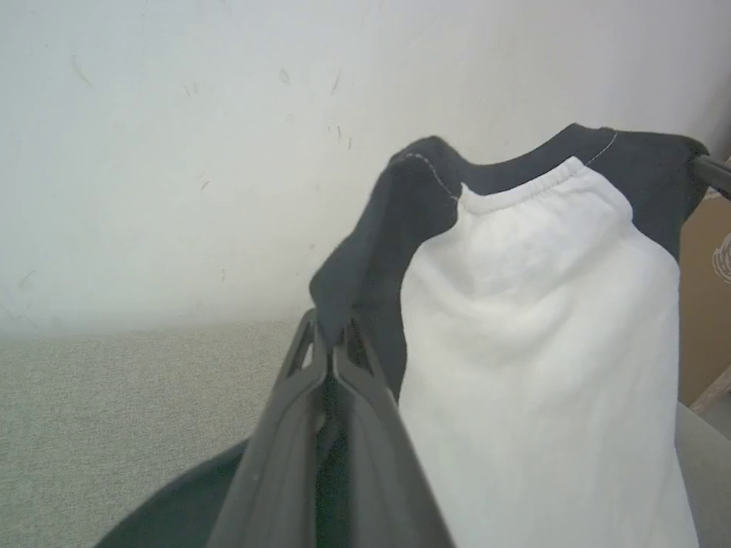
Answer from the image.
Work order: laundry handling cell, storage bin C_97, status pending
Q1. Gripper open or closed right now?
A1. Closed, pinching dark fabric

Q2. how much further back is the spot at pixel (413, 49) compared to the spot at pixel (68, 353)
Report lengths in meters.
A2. 0.121

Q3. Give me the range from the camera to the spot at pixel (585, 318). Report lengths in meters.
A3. 0.203

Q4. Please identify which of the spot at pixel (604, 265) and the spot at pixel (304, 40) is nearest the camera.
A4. spot at pixel (604, 265)

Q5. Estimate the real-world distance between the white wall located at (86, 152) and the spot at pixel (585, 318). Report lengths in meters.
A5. 0.452

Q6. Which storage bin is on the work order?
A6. C_97

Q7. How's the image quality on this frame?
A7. It's a bit soft and hazy, with washed-out colours, but the main shapes are easy to make out.

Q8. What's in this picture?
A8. A gripper holds up a white and dark piece of clothing by its dark fabric, in front of a pale, marked wall and a grey surface, with part of something brown at the right.

